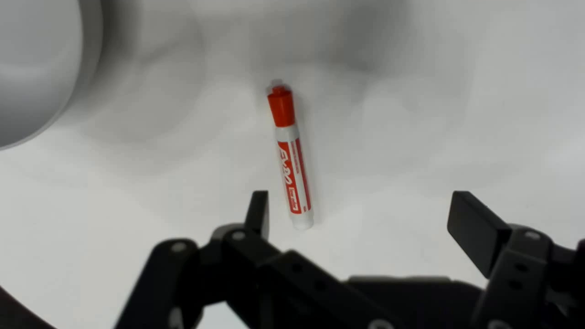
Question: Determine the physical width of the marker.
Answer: 1.8 cm.

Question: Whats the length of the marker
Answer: 12.5 cm.

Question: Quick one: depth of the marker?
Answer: 26.4 cm.

